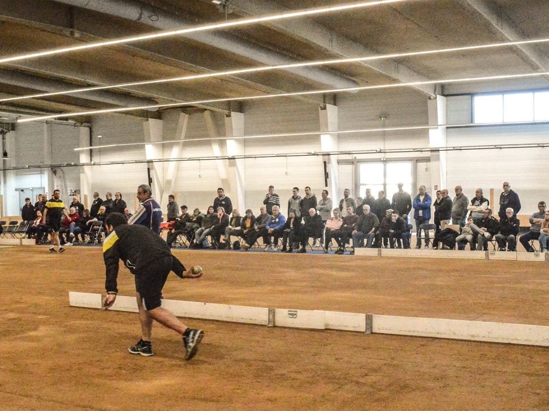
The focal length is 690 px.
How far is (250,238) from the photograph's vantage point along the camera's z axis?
677 inches

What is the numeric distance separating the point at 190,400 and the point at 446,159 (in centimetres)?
1843

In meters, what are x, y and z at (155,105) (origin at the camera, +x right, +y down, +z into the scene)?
(-3.52, -2.96, 20.59)

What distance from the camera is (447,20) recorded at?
48.7 feet

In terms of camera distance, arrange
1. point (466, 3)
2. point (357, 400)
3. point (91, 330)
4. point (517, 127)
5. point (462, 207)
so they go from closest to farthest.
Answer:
point (357, 400) < point (91, 330) < point (466, 3) < point (462, 207) < point (517, 127)

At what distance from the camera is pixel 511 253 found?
1341cm

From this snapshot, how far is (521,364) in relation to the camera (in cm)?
496

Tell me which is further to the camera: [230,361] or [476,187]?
[476,187]

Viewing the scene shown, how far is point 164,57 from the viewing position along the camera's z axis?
16.3 meters

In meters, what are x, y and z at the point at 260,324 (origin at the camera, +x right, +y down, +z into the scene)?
(-0.14, 1.17, 6.68)

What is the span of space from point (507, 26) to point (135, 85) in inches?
388

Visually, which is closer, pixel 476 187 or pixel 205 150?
pixel 476 187

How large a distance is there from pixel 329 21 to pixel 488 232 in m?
5.62

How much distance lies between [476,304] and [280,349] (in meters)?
2.99

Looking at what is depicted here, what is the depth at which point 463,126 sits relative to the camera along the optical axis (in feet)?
65.7

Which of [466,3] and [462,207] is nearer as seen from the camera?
[466,3]

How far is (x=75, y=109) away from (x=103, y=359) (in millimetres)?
21906

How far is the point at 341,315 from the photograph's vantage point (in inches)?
251

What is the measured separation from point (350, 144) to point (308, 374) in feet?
61.3

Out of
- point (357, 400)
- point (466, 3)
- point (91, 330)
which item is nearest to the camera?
point (357, 400)

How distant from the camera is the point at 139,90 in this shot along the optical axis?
20556 millimetres

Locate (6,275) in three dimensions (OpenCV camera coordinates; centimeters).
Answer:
(-447, 117, 1145)

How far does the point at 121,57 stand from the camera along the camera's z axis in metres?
18.1
